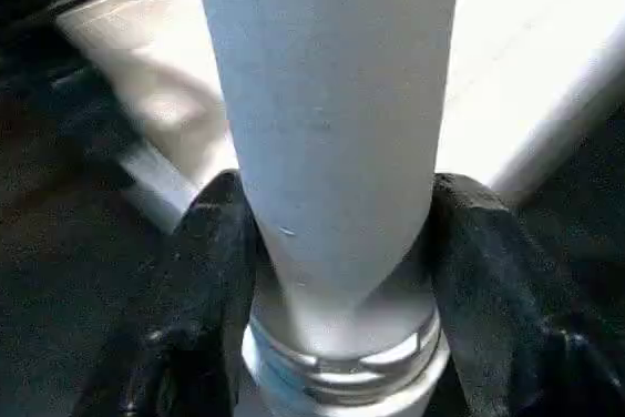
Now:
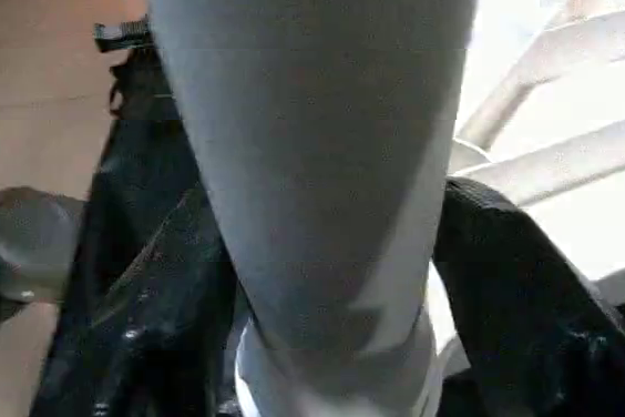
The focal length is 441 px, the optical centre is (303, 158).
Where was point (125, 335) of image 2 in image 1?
on the gripper
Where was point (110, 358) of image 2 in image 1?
on the gripper
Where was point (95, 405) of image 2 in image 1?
on the gripper
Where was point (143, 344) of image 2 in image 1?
on the gripper
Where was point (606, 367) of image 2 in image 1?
on the gripper
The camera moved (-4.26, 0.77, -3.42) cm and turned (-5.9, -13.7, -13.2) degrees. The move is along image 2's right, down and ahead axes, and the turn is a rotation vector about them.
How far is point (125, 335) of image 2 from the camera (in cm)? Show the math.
Match in image 1: it moves with the camera, so can't triangulate
Estimated depth ≈ 5.6 cm
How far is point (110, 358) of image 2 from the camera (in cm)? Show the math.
Match in image 1: it moves with the camera, so can't triangulate
Estimated depth ≈ 5.4 cm
